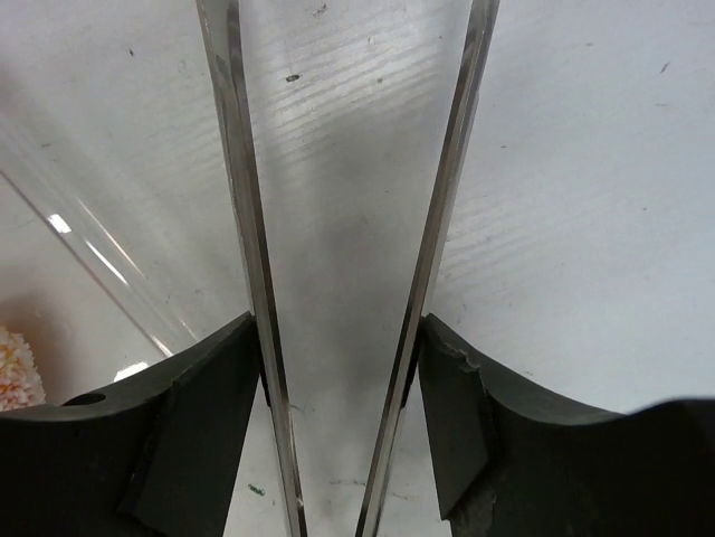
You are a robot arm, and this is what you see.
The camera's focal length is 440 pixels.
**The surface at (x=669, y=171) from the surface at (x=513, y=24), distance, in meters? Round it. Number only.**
0.08

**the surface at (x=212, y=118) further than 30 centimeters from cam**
No.

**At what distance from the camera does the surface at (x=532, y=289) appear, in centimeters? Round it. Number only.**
16

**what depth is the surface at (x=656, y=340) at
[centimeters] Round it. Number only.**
17

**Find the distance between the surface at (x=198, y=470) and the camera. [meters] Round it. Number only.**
0.09

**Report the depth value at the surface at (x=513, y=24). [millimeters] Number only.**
137

